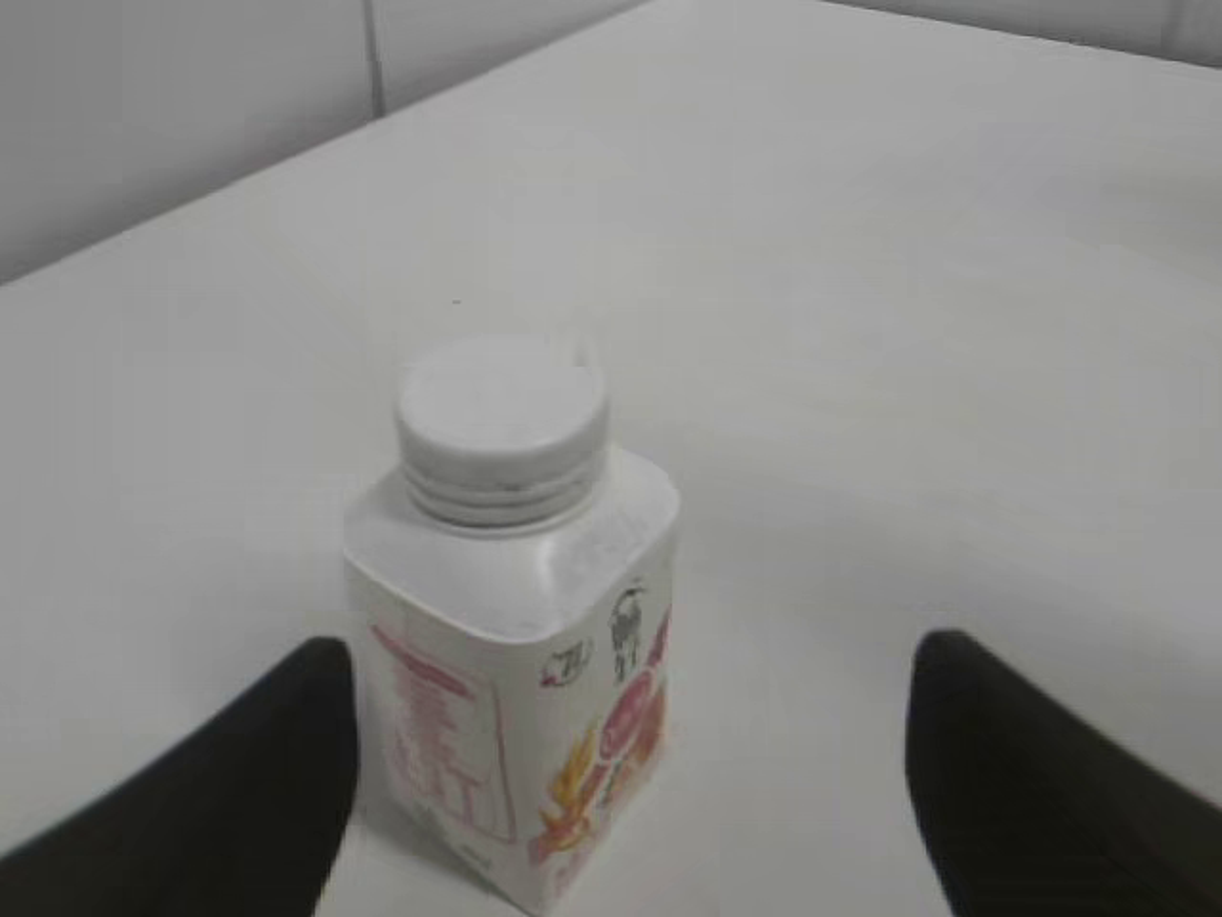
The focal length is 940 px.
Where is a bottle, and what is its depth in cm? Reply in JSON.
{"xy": [526, 684], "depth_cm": 17.4}
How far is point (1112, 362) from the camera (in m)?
0.373
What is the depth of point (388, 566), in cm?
17.9
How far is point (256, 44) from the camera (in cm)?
51.2
